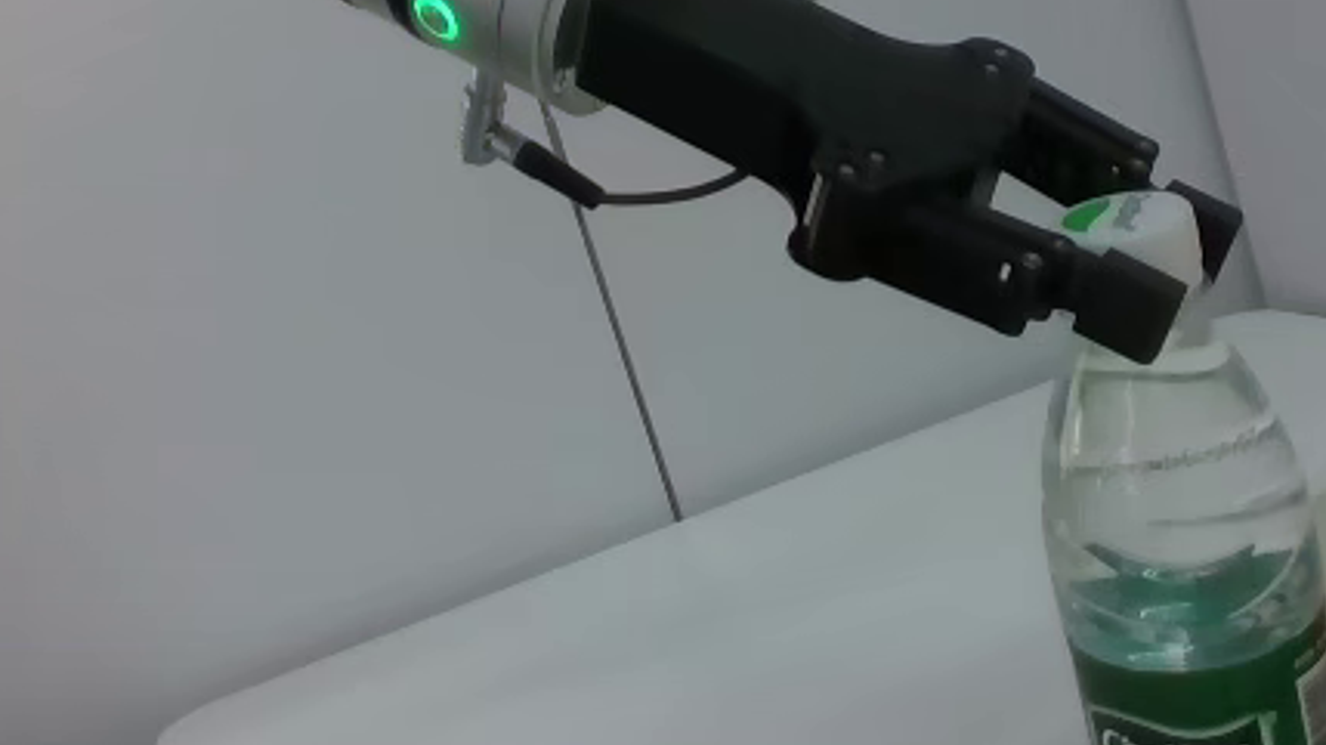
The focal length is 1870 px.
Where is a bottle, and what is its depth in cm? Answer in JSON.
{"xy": [1203, 703], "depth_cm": 41.3}
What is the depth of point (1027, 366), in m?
0.98
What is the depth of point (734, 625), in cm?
75.1
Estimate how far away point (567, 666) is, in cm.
76.3
